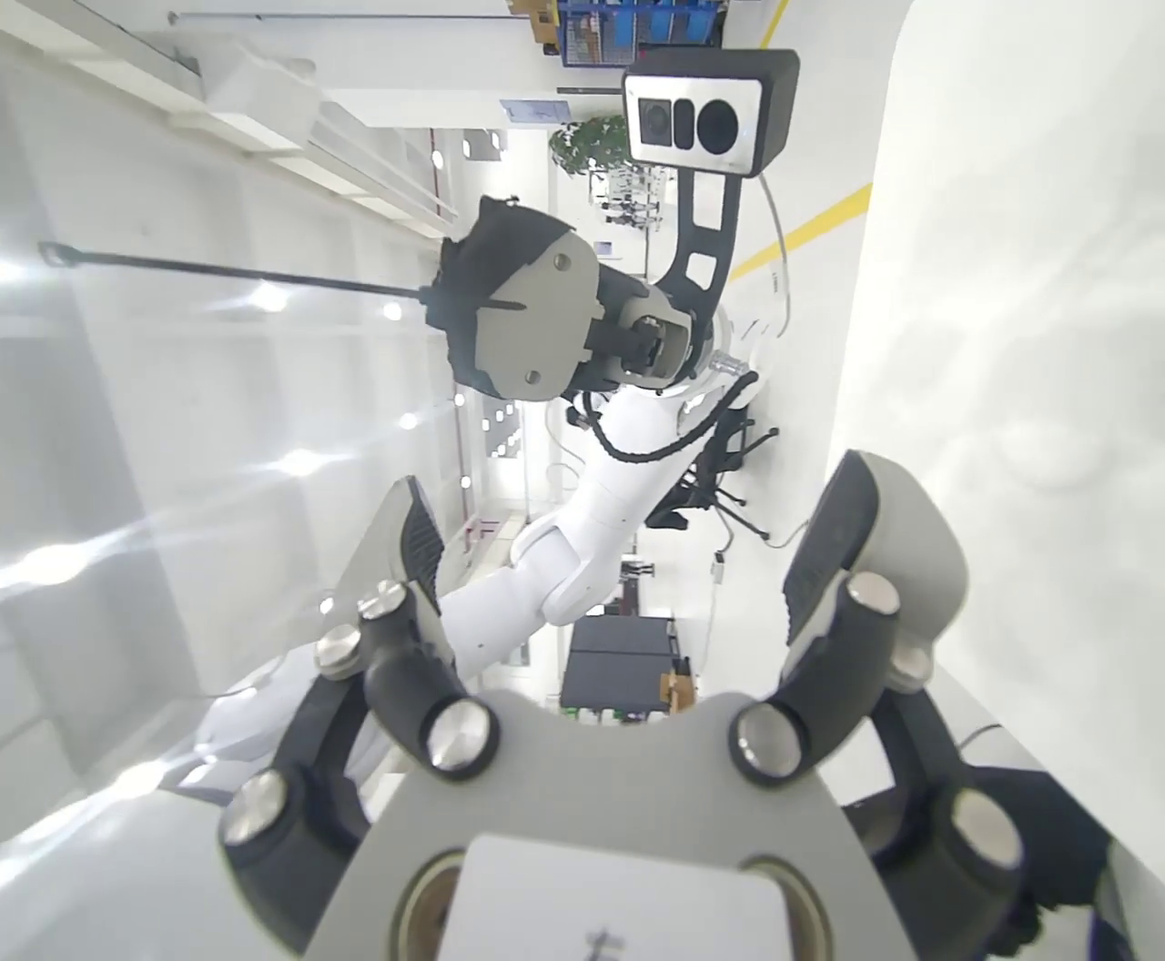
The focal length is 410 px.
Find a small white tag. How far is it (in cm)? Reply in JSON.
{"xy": [528, 899], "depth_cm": 4.6}
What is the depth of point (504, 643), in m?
0.45
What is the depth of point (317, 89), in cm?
398.1
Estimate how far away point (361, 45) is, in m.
3.93
